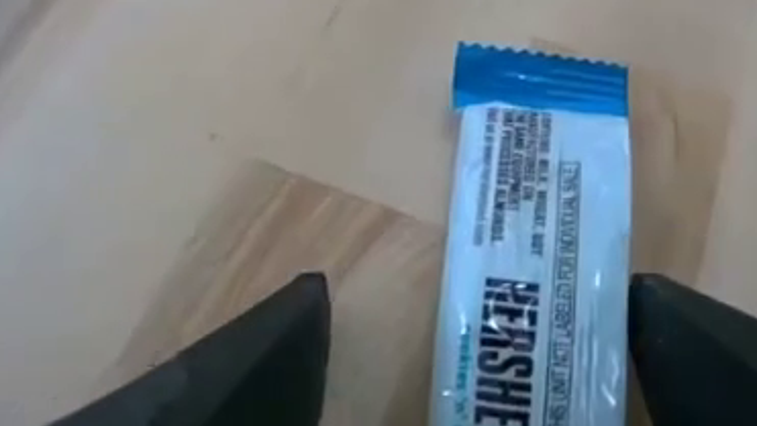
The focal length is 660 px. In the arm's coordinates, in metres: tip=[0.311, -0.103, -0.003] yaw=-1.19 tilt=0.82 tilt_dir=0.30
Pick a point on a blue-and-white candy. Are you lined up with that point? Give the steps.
Blue-and-white candy: pixel (535, 302)
Going straight down, the gripper lands at: (483, 300)
Error right in the picture ≈ 0.008 m
Error up in the picture ≈ -0.002 m
Picture right, in the arm's axes = (cos(yaw), sin(yaw)) = (cos(-1.19), sin(-1.19)) = (0.372, -0.928)
Picture up, in the arm's axes = (-sin(yaw), cos(yaw)) = (0.928, 0.372)
Move = error right × picture right + error up × picture up = 0.008 × (0.372, -0.928) + (-0.002) × (0.928, 0.372) = (0.001, -0.008) m
Goal = tip + move = (0.311, -0.103) + (0.001, -0.008) = (0.312, -0.111) m
Length of the move = √(0.001² + (-0.008)²) = 0.008 m
Lined up (within 0.02 m)? 0.008 < 0.02, so yes
